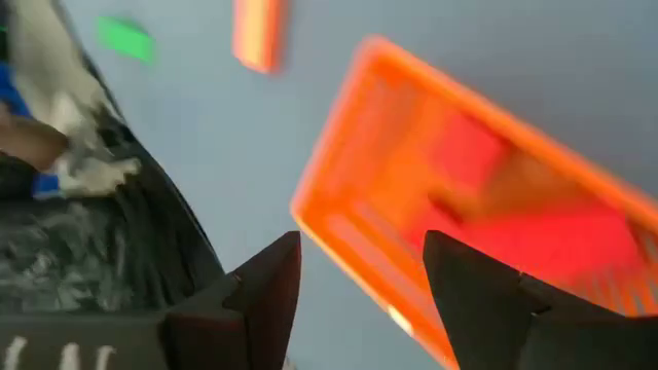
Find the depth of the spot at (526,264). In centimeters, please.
15.6 cm.

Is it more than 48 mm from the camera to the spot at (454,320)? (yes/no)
Yes.

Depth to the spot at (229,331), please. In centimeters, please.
5.1 cm.

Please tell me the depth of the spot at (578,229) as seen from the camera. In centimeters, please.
14.1 cm.

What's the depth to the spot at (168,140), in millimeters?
371 mm.

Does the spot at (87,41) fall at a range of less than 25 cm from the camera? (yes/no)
No.

